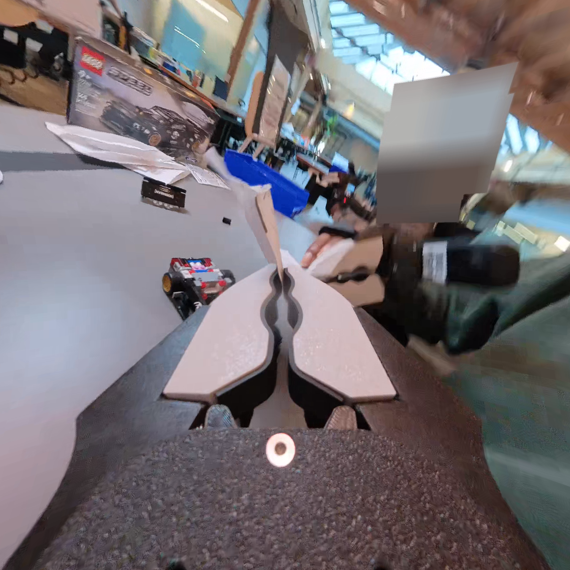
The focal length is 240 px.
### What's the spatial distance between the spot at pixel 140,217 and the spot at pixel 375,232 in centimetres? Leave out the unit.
31.7

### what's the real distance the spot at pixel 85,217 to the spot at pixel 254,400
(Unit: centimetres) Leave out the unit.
33.4

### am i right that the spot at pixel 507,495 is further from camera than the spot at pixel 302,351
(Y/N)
Y.

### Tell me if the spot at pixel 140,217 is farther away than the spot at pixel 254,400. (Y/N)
Y.

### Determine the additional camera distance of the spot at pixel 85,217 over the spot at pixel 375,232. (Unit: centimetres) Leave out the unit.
5.8

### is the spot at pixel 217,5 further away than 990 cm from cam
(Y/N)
N.

